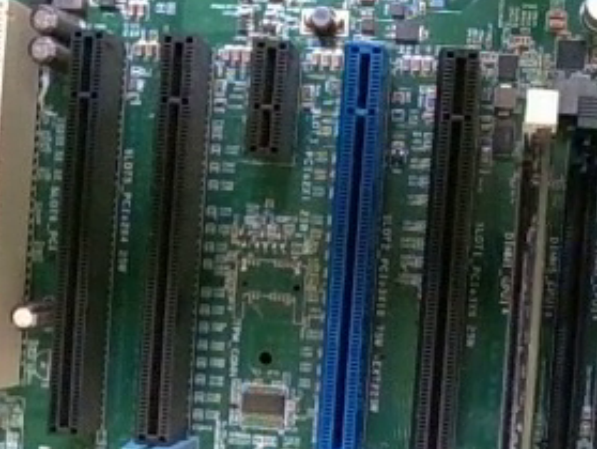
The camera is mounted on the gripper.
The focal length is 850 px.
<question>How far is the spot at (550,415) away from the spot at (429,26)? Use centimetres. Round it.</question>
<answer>9 cm</answer>
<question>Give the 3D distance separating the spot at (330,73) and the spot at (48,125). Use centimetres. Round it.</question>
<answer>7 cm</answer>
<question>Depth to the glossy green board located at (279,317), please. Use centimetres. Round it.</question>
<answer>19 cm</answer>
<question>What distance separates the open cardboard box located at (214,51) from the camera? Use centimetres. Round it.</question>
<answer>Not in the image</answer>
